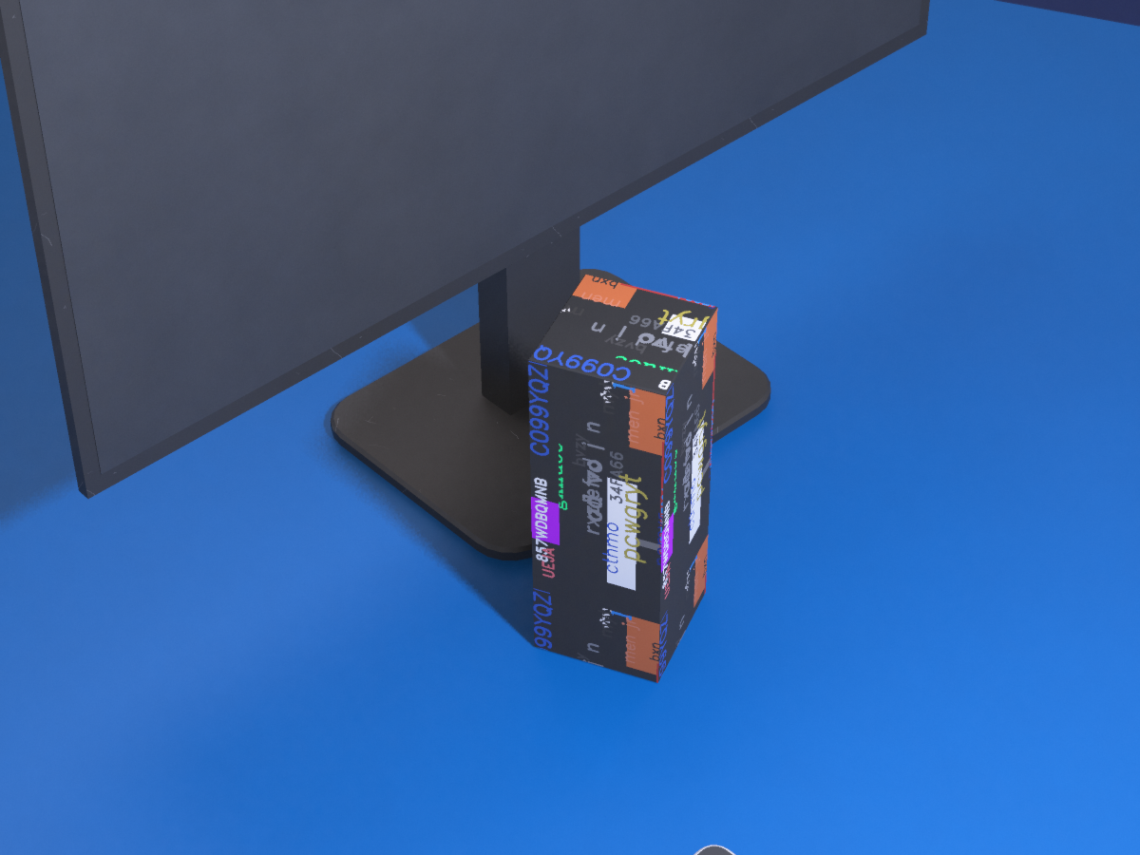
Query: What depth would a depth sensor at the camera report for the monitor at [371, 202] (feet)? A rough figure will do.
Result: About 4 feet
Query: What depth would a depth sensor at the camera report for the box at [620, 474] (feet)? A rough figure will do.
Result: About 4 feet
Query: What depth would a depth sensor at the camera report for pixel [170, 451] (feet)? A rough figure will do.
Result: About 4 feet
